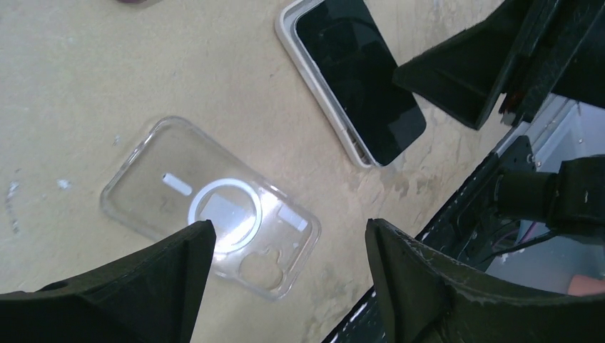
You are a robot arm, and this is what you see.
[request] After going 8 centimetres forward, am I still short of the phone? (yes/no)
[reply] Yes.
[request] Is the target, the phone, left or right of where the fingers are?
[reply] Right.
